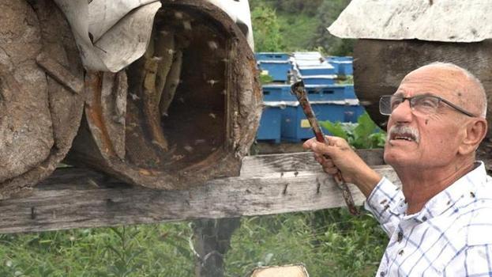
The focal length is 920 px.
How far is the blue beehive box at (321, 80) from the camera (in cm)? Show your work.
Edges: (302, 79), (336, 78)
Actual span ~ 36.7 cm
Span in the image = sqrt((336 - 302)**2 + (79 - 78)**2) = 34 px
Distance from the camera = focal length * actual span / span in the image = 920 * 36.7 / 34 = 993.1 cm
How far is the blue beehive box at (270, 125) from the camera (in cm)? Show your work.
Edges: (273, 105), (270, 141)
Actual span ~ 36.6 cm
Span in the image = sqrt((273 - 270)**2 + (141 - 105)**2) = 36 px
Distance from the camera = focal length * actual span / span in the image = 920 * 36.6 / 36 = 935.3 cm
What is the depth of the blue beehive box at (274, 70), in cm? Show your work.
Edges: (258, 66), (290, 66)
Actual span ~ 34.9 cm
Span in the image = 290 - 258 = 32 px
Distance from the camera = focal length * actual span / span in the image = 920 * 34.9 / 32 = 1003.4 cm
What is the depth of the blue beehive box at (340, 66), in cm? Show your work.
Edges: (326, 58), (353, 58)
Actual span ~ 33.3 cm
Span in the image = 353 - 326 = 27 px
Distance from the camera = focal length * actual span / span in the image = 920 * 33.3 / 27 = 1134.7 cm
